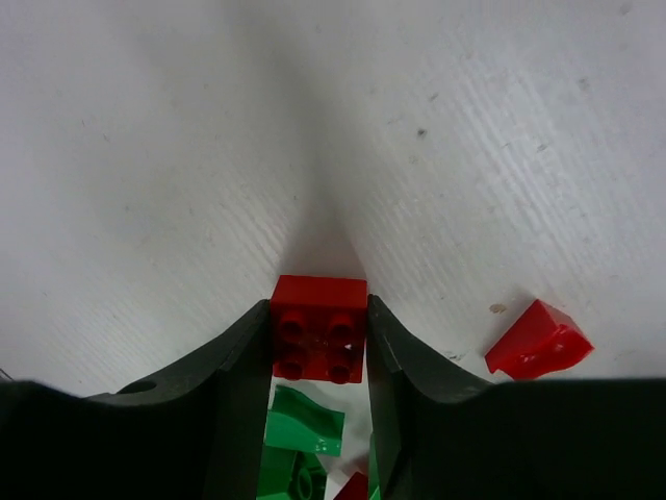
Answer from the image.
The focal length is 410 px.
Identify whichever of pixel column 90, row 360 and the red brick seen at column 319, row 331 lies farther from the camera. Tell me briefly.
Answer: Looks like pixel column 90, row 360.
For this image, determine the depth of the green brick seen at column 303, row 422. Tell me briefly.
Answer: Roughly 0.167m.
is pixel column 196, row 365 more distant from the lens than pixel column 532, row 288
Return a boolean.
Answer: false
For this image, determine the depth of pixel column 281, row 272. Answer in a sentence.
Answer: The camera is 0.156m from pixel column 281, row 272.
